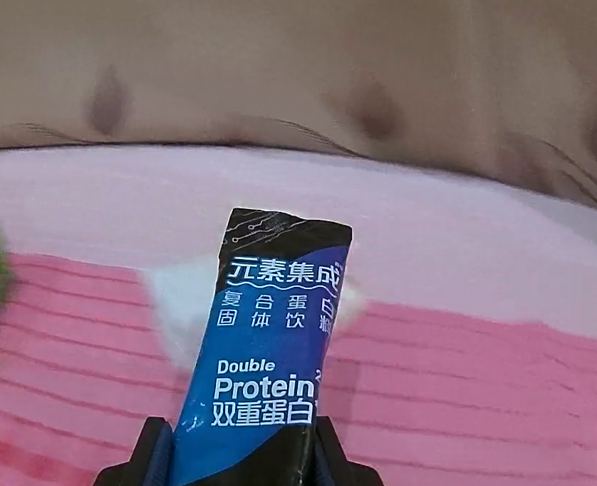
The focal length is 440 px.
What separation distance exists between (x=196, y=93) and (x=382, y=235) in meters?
0.234

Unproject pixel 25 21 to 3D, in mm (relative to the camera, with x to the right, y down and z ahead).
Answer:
(-282, -259, 367)

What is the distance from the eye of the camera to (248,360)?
0.119 meters

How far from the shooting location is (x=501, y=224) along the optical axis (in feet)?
1.204

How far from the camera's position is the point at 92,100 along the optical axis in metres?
0.421

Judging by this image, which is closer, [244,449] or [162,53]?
[244,449]

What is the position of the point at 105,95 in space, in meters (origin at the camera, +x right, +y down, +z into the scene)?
(-0.198, -0.165, 0.418)

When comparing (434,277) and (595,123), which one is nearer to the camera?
(434,277)

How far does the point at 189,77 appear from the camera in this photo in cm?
40.9

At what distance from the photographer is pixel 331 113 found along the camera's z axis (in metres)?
0.420

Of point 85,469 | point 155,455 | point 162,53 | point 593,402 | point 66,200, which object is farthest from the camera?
point 162,53

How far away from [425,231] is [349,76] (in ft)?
0.535

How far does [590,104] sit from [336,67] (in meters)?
0.273

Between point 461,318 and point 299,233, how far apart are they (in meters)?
0.155

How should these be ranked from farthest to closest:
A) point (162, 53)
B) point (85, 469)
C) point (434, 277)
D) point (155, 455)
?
point (162, 53)
point (434, 277)
point (85, 469)
point (155, 455)

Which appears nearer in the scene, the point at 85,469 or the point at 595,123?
the point at 85,469

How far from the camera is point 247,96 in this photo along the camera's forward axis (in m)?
0.416

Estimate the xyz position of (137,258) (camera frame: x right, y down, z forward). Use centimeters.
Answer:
(-11.3, 0.9, 29.4)

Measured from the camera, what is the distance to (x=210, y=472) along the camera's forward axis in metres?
0.093

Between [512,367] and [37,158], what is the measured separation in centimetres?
50.2

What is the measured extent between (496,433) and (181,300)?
18.4cm

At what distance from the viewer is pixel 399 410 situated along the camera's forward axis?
0.206m

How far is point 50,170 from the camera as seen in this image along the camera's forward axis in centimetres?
41.1
